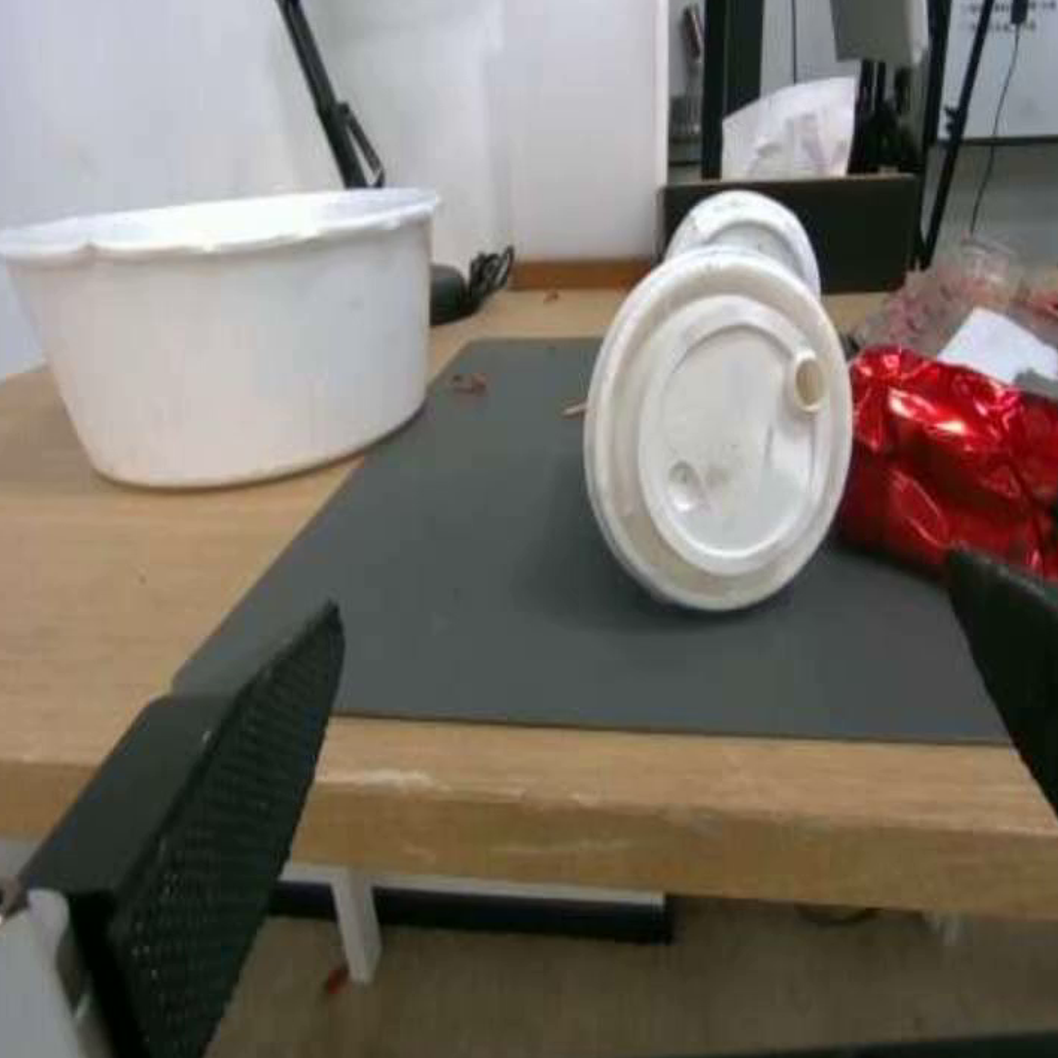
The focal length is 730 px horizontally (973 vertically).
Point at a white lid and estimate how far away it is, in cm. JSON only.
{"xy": [721, 396], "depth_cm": 22.4}
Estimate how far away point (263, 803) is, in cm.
9.2
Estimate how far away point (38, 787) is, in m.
0.215
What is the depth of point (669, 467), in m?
0.226
